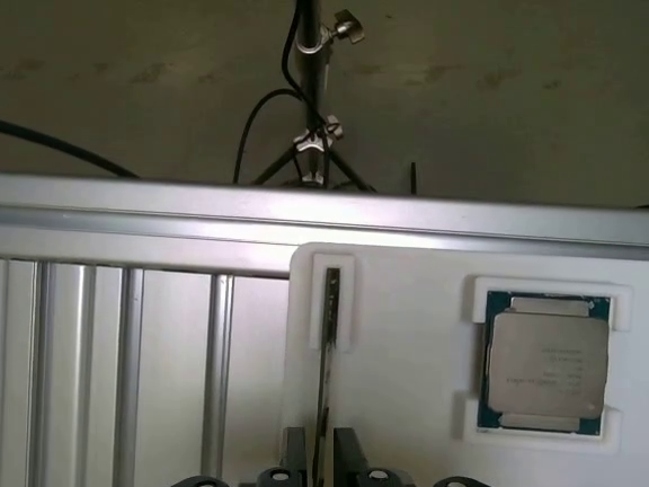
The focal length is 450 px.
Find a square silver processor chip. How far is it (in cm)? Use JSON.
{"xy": [548, 357], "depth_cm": 16.2}
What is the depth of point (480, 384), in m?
0.170
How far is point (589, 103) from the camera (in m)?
0.998
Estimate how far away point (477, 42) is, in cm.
101.6
